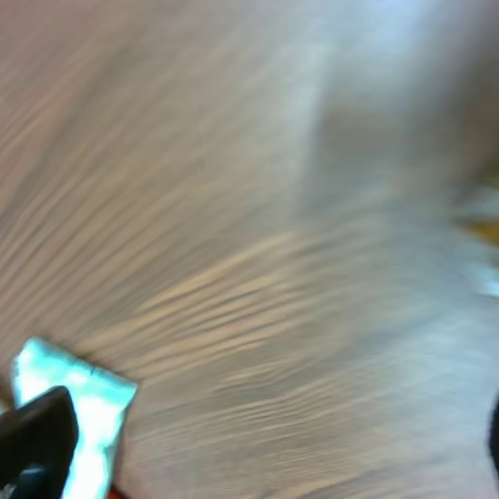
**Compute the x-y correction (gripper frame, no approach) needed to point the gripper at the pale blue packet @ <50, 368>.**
left 0.164 m and down 0.138 m

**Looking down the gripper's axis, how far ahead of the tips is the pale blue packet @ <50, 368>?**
~0.179 m

